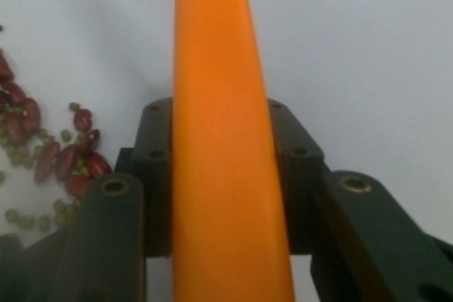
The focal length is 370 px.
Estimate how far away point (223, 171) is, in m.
0.07
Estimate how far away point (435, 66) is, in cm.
20.2
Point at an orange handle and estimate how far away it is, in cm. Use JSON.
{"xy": [230, 242], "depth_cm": 6.7}
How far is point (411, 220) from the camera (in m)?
0.06
